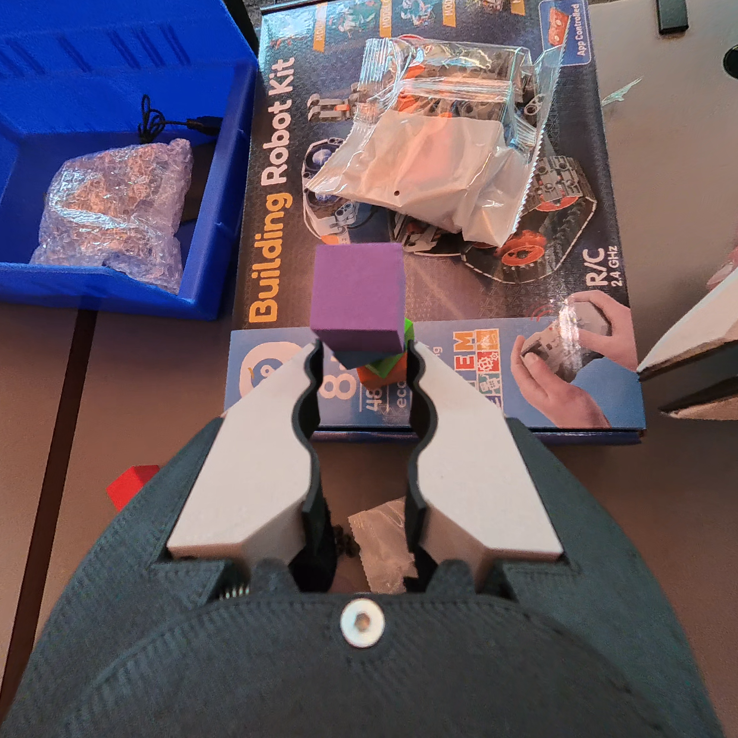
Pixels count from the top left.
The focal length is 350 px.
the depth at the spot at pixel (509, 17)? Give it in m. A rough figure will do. 0.23 metres.
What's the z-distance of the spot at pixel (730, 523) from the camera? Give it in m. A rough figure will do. 0.20 metres.
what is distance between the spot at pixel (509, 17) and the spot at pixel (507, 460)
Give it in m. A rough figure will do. 0.30 metres.
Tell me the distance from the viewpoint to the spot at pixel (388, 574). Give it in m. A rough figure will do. 0.22 metres.
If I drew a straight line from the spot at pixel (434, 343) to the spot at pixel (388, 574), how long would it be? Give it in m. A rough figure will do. 0.15 metres.
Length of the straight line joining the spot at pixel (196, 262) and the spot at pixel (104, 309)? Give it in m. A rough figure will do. 0.12 metres.
